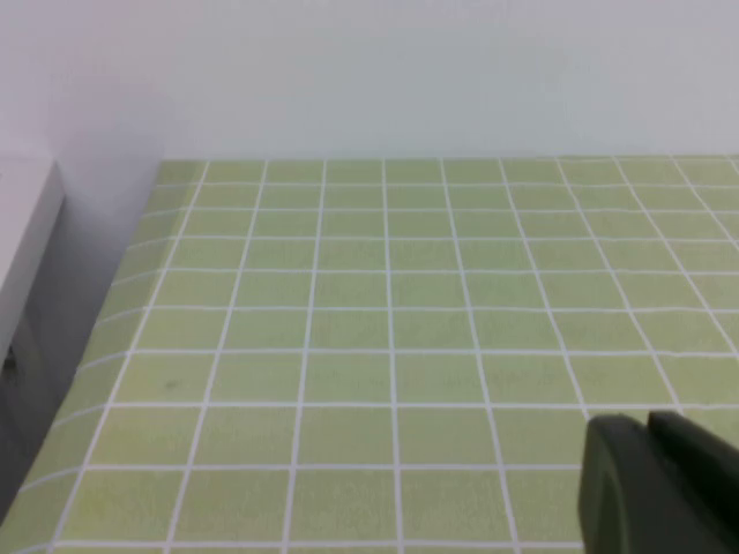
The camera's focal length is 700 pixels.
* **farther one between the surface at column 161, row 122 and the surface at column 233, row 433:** the surface at column 161, row 122
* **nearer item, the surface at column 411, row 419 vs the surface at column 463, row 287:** the surface at column 411, row 419
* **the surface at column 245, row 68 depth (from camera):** 56.8 cm
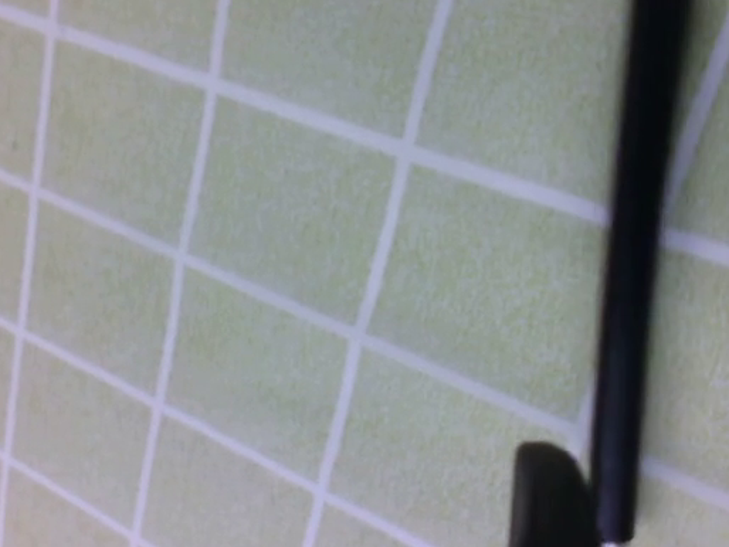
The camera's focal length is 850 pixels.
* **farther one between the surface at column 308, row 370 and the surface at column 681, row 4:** the surface at column 308, row 370
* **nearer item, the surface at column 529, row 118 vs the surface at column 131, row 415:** the surface at column 529, row 118
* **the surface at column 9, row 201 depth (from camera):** 20.4 cm
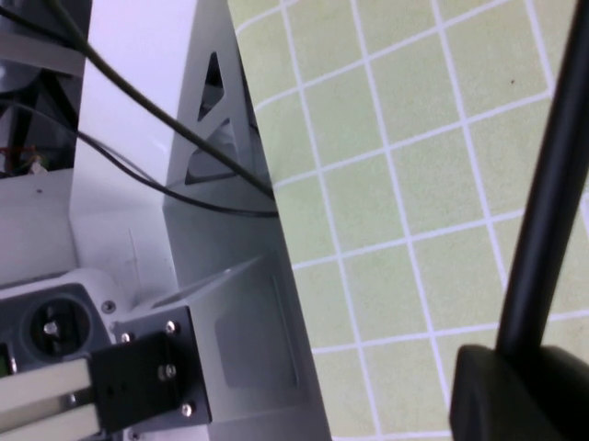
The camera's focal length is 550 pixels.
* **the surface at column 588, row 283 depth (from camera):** 14.3 cm
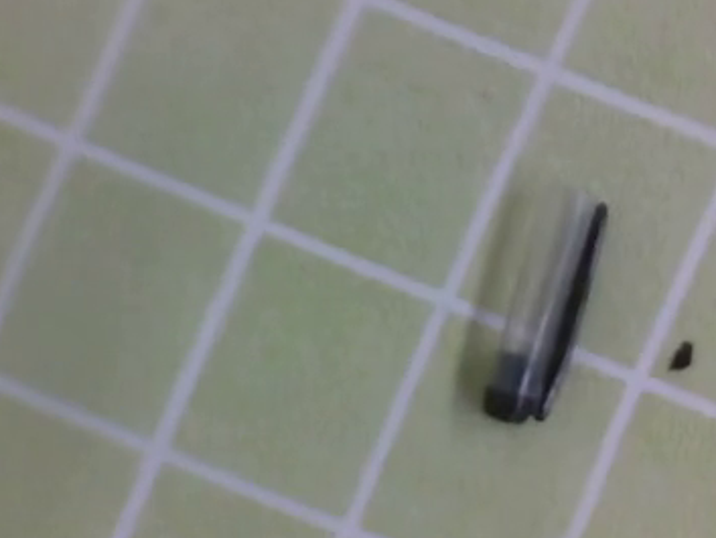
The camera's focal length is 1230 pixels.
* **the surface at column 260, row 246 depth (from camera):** 24.7 cm
